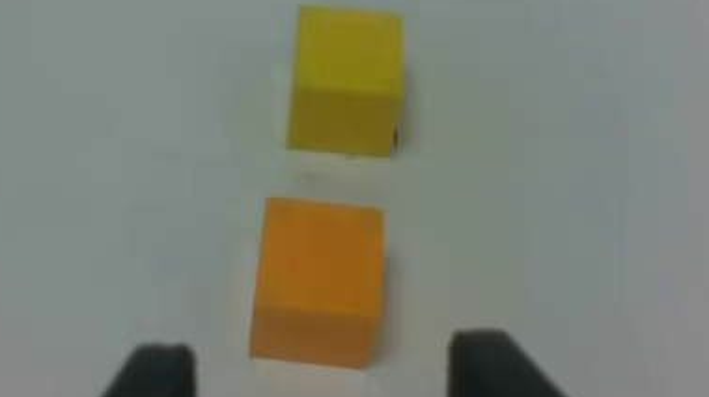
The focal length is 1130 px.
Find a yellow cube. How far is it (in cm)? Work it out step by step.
Position in the image: (346, 79)
Edges: (342, 154), (356, 7)
Size in the image = √((356 − 342)² + (154 − 7)²) = 148 px
Physical size ≈ 5.5 cm
Distance = focal length × physical size / size in the image = 1130 × 5.5 / 148 = 42.0 cm
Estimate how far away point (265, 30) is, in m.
0.47
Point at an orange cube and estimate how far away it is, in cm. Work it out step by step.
Position in the image: (318, 280)
Edges: (312, 364), (331, 203)
Size in the image = √((331 − 312)² + (364 − 203)²) = 162 px
Physical size ≈ 5.3 cm
Distance = focal length × physical size / size in the image = 1130 × 5.3 / 162 = 37.0 cm
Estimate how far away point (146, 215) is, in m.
0.41
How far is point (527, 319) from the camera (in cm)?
39.1
